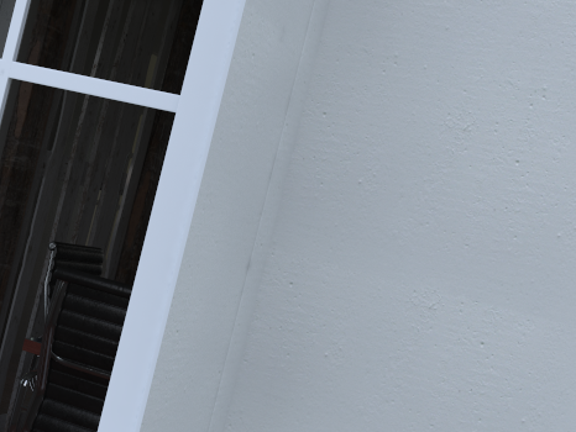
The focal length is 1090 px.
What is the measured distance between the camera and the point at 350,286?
4.56ft

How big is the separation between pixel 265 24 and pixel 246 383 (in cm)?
47

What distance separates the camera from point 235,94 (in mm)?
1215

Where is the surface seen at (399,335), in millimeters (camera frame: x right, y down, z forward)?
(138, 148, 1364)

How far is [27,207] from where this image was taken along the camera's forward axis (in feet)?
15.9

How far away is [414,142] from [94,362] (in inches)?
83.6

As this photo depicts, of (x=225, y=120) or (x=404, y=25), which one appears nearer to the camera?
(x=225, y=120)

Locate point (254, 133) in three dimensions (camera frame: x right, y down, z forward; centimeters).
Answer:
(-4, -10, 129)

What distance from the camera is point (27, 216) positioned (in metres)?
4.85

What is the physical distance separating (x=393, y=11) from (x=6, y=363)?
3.94 metres

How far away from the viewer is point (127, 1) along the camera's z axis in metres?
8.07

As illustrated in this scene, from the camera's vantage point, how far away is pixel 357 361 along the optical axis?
1.38 meters

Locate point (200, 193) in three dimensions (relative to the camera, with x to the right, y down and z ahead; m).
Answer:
(-0.09, -0.02, 1.19)

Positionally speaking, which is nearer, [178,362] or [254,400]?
[178,362]

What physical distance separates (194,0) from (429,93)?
4606 millimetres

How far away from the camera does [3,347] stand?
4.91 m

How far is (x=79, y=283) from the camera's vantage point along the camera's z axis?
10.7 feet

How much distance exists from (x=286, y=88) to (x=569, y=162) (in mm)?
352

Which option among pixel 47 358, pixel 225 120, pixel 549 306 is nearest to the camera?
pixel 225 120

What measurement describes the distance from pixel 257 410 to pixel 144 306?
21 cm

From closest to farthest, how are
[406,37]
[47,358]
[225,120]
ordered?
[225,120]
[406,37]
[47,358]

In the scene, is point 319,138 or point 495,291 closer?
point 495,291

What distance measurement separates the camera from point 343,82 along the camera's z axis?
4.65 ft
